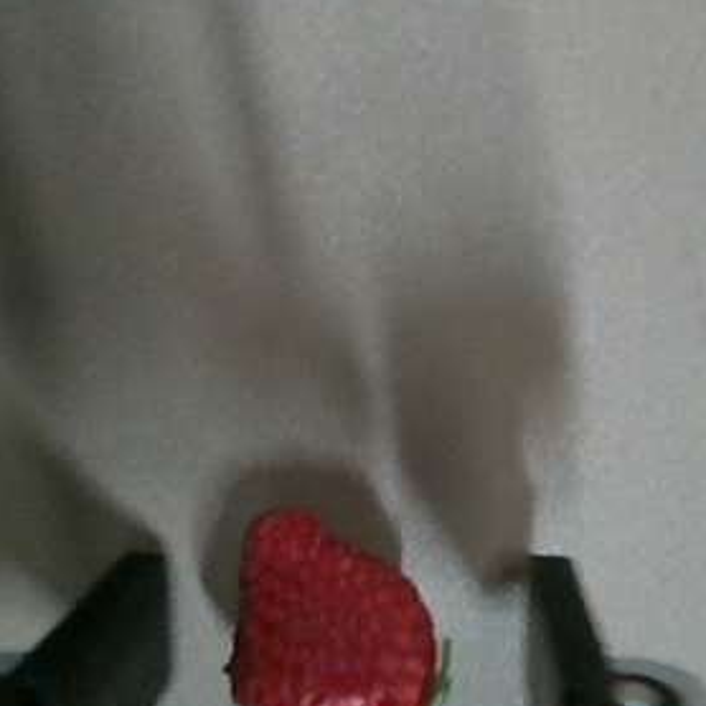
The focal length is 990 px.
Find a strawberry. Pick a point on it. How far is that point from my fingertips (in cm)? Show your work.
Where the fingertips would meet: pixel (347, 639), depth ≈ 16.4 cm
Strawberry: pixel (336, 631), depth ≈ 13.2 cm
Forward = object depth - fingertip depth = 13.2 - 16.4 = -3.2 cm
Right of the fingertips ≈ 0.1 cm
Down from the fingertips ≈ -1.3 cm
Total distance = √(forward² + right² + down²) = √((-3.2)² + 0.1² + (-1.3)²) = 3.5 cm
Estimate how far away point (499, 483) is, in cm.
15.4
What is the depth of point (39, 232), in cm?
13.0
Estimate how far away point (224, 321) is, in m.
0.14
